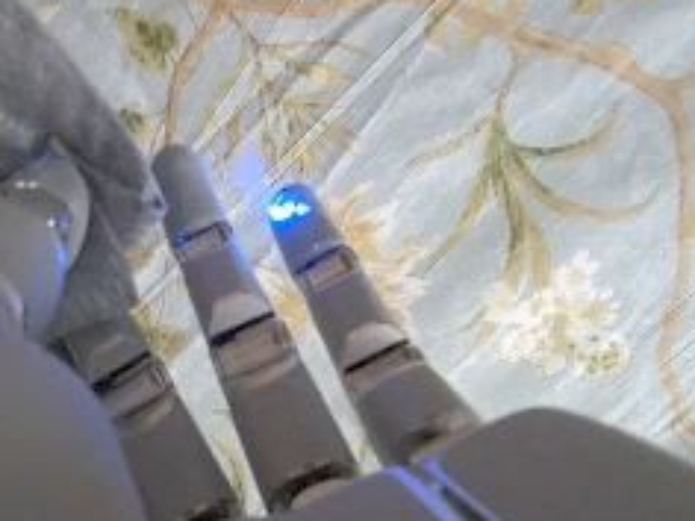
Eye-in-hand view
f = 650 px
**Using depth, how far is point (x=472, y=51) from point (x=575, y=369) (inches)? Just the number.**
8.0

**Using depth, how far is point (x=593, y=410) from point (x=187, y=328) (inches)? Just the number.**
11.1

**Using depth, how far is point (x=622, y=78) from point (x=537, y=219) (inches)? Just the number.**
3.2

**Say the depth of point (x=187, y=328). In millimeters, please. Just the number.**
434

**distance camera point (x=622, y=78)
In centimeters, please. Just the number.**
46.2

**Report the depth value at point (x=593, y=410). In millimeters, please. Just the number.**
505

